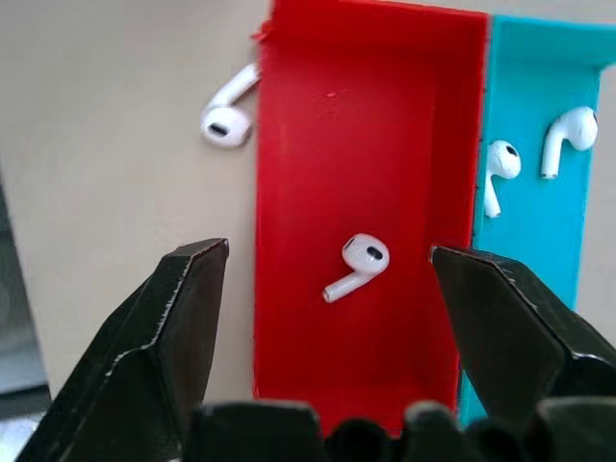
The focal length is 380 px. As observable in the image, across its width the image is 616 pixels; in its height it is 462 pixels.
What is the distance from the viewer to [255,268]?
6.18 inches

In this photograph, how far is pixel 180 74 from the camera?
0.15 meters

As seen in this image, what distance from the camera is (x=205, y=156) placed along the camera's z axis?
6.07 inches

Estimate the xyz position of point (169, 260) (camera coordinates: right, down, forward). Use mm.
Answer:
(-26, 6, 75)

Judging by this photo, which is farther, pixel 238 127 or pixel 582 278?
pixel 582 278

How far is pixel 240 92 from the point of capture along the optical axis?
14.3 cm

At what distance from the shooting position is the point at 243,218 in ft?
0.52

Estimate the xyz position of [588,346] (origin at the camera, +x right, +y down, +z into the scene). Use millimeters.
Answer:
(44, 18, 58)

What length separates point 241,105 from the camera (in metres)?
0.15

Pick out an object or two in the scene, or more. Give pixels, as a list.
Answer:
- tray (386, 144)

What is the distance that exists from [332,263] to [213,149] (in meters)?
0.07

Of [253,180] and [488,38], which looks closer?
[488,38]

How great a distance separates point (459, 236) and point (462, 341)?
0.212 feet

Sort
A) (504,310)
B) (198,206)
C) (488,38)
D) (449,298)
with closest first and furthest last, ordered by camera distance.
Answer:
(504,310) < (449,298) < (488,38) < (198,206)

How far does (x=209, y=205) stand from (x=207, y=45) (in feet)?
0.21

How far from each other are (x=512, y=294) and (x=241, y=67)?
131 millimetres

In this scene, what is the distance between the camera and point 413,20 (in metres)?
0.13

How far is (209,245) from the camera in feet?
0.29
